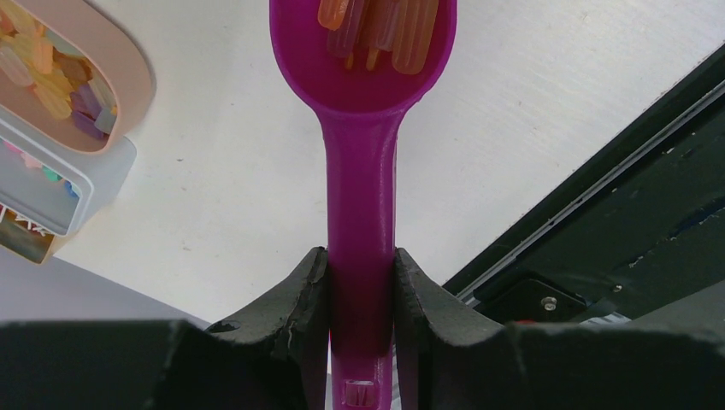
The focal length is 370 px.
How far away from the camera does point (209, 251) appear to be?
41.5 cm

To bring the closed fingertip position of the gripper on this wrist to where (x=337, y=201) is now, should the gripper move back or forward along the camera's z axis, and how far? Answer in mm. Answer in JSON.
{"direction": "back", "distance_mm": 31}

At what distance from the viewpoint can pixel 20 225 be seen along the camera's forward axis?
0.429 m

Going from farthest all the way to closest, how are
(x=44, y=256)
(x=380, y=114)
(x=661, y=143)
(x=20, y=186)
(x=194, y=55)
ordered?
(x=44, y=256) → (x=20, y=186) → (x=194, y=55) → (x=661, y=143) → (x=380, y=114)

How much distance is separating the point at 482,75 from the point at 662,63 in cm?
9.5

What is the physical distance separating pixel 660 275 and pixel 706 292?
0.042 metres

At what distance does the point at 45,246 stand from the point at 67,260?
7.6 cm

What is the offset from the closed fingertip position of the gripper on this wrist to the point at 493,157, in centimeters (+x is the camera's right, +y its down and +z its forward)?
(9.1, -5.5, 11.2)

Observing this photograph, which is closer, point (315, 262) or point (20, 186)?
point (315, 262)

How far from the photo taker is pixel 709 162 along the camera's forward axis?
23.3 centimetres

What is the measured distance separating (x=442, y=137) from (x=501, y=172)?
5.1cm

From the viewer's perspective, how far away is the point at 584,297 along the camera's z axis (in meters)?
0.332

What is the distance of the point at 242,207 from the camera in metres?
0.354

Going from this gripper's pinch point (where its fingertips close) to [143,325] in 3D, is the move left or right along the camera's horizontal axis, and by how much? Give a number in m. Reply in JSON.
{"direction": "left", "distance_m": 0.019}

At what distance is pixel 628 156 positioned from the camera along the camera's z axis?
0.244 m

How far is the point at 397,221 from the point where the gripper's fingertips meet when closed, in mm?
175

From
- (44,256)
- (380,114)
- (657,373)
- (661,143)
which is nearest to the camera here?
(657,373)

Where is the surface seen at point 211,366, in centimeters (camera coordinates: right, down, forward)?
(-1.7, 1.7, 4.0)

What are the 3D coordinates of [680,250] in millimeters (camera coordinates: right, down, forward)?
(238, 31, 279)

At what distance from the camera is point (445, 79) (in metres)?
0.232

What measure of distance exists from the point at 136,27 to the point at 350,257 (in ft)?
0.813

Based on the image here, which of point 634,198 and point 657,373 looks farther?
point 634,198

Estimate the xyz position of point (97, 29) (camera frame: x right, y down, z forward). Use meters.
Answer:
(-0.175, -0.117, 0.237)

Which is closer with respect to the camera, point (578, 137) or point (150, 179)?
point (578, 137)

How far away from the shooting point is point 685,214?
25.9 centimetres

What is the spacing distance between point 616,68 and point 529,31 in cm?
5.4

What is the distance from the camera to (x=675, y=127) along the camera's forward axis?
0.225m
